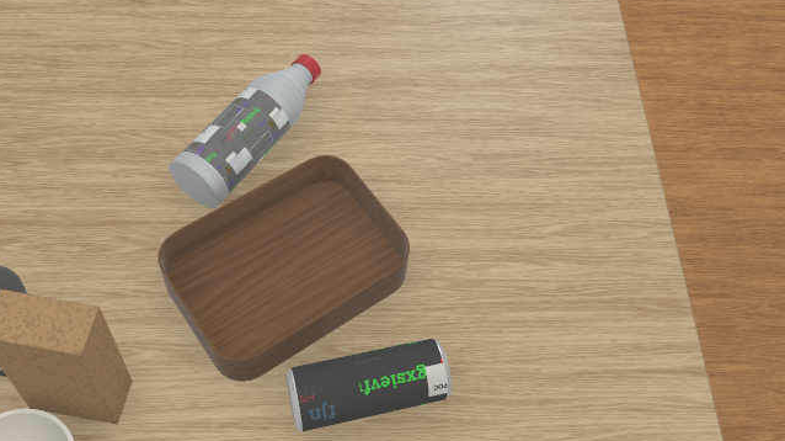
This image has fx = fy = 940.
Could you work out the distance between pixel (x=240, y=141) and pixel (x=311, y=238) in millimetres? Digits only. 116
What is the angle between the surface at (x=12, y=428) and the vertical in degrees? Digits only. 39
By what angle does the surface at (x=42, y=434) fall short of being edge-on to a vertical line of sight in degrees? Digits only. 46
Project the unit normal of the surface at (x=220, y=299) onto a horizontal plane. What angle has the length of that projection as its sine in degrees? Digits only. 0
